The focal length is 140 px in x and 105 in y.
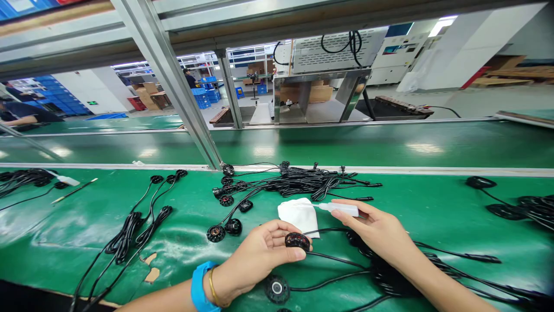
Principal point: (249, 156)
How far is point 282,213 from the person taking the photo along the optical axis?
12.87 inches

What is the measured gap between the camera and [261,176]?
1.512 feet

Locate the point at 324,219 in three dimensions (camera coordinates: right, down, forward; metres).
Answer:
(0.172, 0.193, 0.313)

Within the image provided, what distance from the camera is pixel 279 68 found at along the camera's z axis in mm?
867

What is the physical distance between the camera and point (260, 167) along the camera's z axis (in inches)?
19.38

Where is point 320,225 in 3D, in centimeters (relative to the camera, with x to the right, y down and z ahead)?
(15.7, 20.4, 29.9)

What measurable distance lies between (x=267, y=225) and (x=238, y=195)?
0.176 m

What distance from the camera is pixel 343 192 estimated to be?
0.375 meters

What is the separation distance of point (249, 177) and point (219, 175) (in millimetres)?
117

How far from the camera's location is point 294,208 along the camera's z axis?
335 mm

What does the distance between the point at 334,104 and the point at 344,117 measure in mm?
459

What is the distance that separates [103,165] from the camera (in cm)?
65.4

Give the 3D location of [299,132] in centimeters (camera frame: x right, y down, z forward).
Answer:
(30.4, -19.1, 83.8)

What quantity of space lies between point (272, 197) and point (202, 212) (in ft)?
0.667

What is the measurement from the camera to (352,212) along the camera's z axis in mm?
247

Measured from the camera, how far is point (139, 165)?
23.79 inches

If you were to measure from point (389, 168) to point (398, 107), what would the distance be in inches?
34.56
